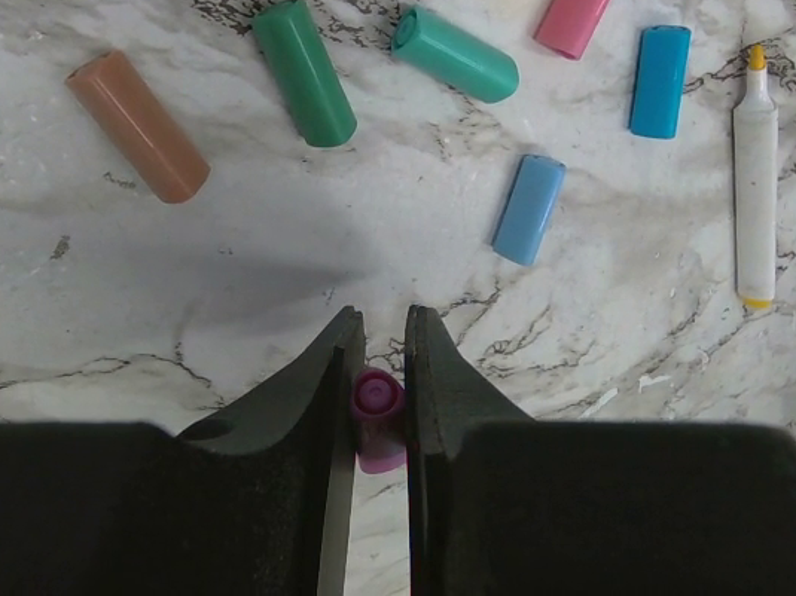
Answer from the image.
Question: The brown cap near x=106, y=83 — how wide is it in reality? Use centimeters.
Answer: I'd estimate 1.2 centimetres.

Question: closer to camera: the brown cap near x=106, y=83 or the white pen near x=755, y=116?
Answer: Should be the brown cap.

